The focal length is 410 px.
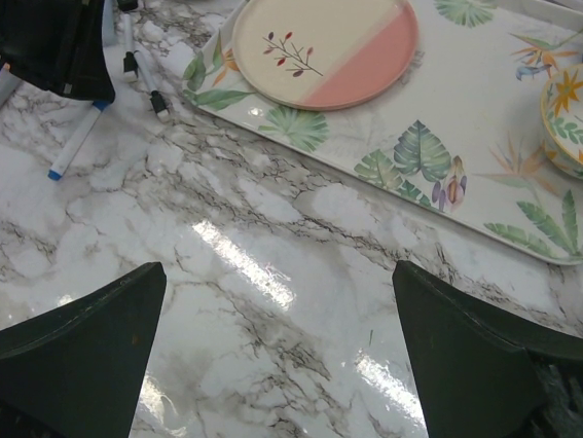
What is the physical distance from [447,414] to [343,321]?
0.827ft

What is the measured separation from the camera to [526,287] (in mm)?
349

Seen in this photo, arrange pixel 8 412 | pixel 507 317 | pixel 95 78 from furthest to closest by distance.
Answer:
pixel 95 78 → pixel 507 317 → pixel 8 412

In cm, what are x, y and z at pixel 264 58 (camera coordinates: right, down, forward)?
(-3.0, -18.1, 45.3)

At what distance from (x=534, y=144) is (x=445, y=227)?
13.0 cm

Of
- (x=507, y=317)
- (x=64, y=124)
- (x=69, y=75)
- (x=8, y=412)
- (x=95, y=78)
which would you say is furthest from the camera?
(x=64, y=124)

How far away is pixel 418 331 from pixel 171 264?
29.8 cm

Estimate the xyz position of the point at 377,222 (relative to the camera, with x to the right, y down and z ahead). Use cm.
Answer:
(8.2, 0.3, 38.2)

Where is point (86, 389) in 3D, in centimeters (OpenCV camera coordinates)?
(-4.8, 4.0, 9.5)

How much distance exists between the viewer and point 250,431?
31.8 cm

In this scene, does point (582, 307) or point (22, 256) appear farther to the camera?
point (22, 256)

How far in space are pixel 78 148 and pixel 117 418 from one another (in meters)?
0.396

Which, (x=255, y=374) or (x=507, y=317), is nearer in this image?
(x=507, y=317)

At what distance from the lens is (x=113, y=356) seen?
0.356 feet

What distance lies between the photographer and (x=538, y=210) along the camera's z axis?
37.1cm

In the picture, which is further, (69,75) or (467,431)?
(69,75)

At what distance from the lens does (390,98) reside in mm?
428

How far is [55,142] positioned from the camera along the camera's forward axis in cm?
44.1

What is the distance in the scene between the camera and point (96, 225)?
1.306 ft

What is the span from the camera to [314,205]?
393 millimetres

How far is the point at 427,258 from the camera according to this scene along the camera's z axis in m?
0.365

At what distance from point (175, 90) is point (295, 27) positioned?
0.158m

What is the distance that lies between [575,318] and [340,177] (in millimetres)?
238
